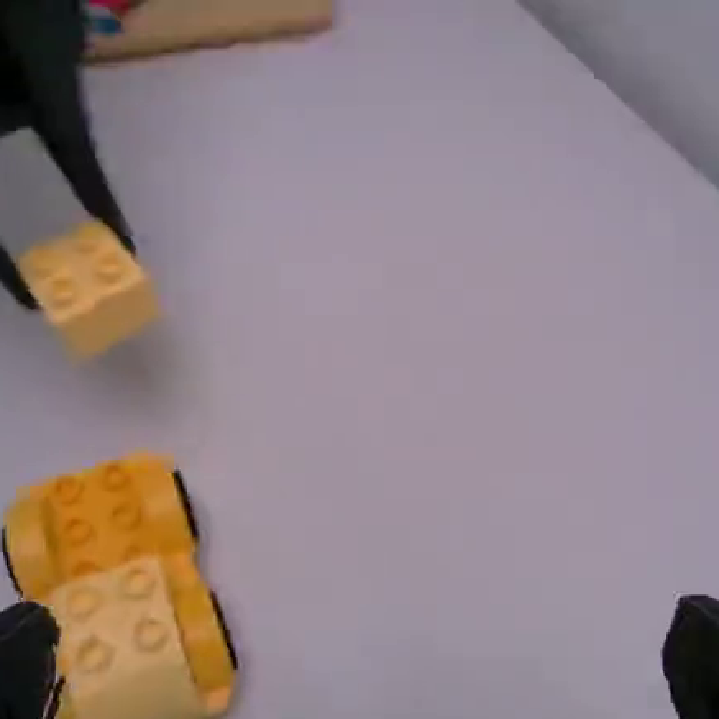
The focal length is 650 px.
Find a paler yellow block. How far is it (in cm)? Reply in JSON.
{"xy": [89, 286], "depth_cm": 20.4}
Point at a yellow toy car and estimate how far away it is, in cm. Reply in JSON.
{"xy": [97, 540], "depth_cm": 21.8}
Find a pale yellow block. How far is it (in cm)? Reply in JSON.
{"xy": [122, 660], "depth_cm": 18.4}
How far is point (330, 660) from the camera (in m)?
0.225
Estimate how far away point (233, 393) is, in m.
0.280
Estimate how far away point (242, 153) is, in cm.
36.7
